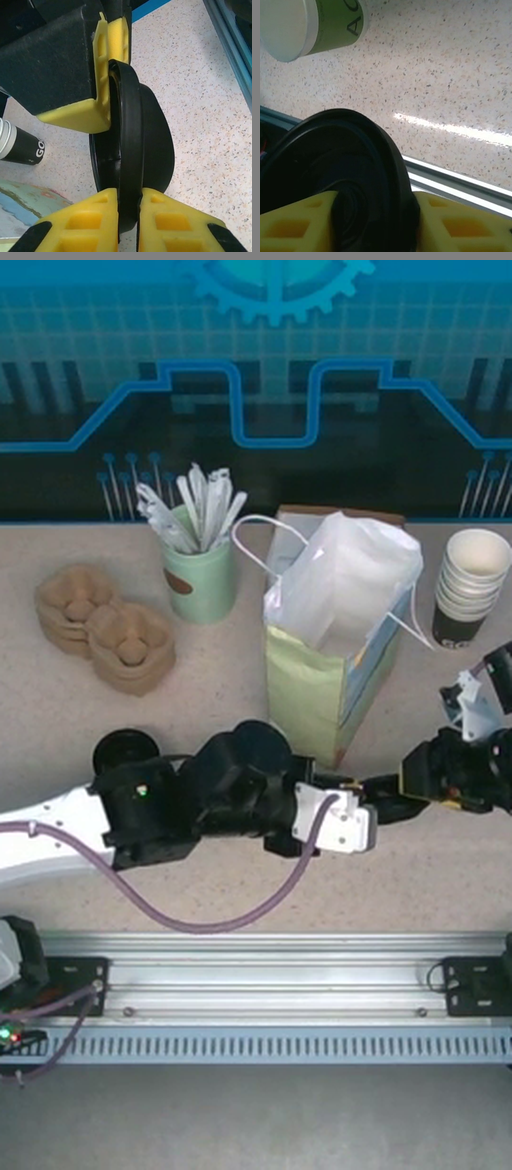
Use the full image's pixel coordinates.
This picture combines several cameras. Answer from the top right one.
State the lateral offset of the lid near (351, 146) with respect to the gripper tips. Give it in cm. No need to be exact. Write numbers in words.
One centimetre to the left
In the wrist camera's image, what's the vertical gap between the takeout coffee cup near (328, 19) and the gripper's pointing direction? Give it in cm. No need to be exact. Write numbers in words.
Four centimetres up
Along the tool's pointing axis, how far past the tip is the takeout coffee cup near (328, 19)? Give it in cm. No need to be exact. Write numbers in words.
Nineteen centimetres
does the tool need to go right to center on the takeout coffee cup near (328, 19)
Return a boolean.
False
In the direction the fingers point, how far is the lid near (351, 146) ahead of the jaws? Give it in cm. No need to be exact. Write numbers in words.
Three centimetres
